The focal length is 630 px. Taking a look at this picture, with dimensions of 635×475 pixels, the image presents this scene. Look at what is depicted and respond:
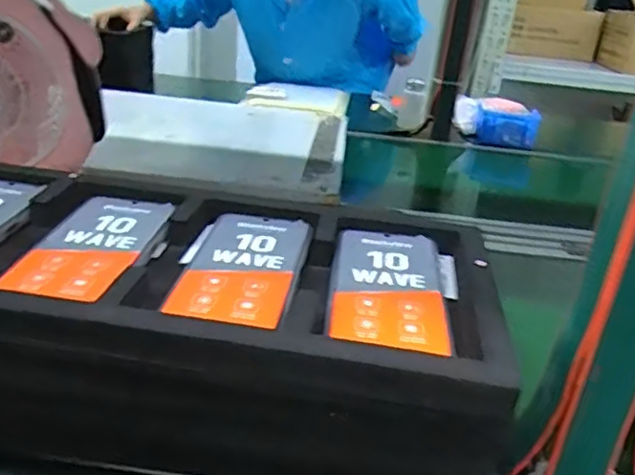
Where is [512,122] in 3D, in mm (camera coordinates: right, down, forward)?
(396, -233, 1280)

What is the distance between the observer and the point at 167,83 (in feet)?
5.652

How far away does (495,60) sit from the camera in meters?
2.079

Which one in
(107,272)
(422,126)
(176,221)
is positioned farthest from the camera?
(422,126)

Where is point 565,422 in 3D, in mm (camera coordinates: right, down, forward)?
(165, 123, 416)

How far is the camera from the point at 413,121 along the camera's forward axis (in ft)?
4.429

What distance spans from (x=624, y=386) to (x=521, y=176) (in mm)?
994

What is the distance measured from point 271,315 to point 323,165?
0.665 m

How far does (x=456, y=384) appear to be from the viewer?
33.9cm

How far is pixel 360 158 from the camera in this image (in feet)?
5.907

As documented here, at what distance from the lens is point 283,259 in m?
0.474

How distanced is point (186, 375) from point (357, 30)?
1374mm

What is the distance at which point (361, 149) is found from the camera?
1790 millimetres

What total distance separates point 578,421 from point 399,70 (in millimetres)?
1729

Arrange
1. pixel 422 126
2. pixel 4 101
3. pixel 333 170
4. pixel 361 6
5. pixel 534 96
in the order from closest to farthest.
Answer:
pixel 4 101 < pixel 333 170 < pixel 422 126 < pixel 361 6 < pixel 534 96

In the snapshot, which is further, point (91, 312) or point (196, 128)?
point (196, 128)

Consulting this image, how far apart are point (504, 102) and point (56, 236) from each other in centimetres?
124.2

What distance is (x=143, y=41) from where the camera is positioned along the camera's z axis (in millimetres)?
1589

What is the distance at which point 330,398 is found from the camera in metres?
0.361

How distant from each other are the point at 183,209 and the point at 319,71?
1.172 metres

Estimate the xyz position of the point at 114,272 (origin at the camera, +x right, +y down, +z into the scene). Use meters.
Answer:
(-0.137, 0.024, 0.427)

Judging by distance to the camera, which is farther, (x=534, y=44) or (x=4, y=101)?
(x=534, y=44)

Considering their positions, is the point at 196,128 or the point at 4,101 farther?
the point at 196,128
